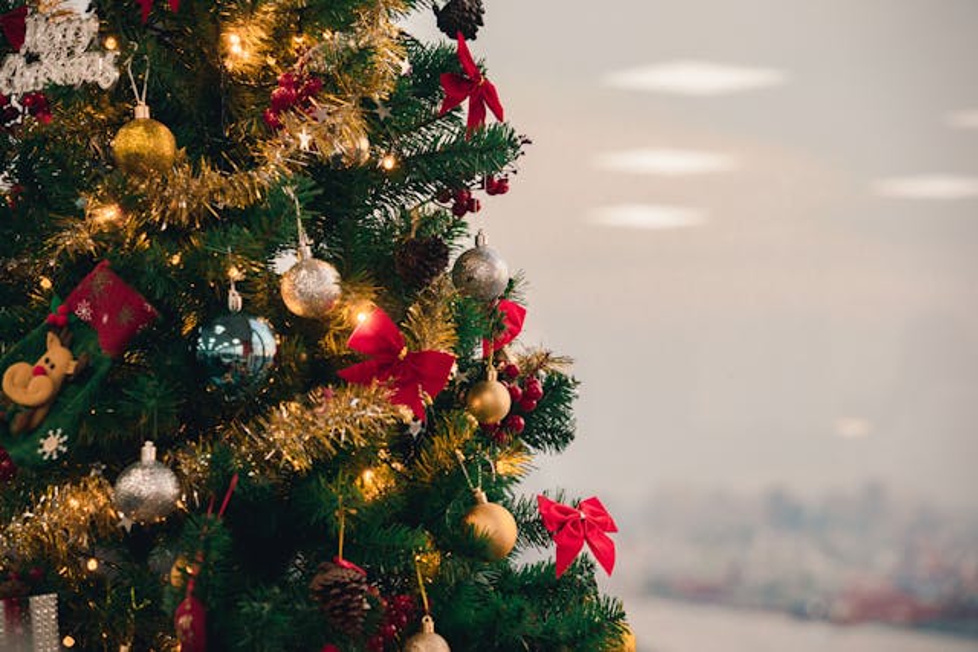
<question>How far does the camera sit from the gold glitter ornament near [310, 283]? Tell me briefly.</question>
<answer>1.35m, roughly.</answer>
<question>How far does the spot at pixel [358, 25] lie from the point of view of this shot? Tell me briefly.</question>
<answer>Its depth is about 1.44m.</answer>
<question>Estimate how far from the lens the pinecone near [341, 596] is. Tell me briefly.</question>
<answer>Maybe 1.27m.</answer>
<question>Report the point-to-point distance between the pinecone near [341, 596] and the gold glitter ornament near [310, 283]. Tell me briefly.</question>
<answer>Around 0.26m.</answer>
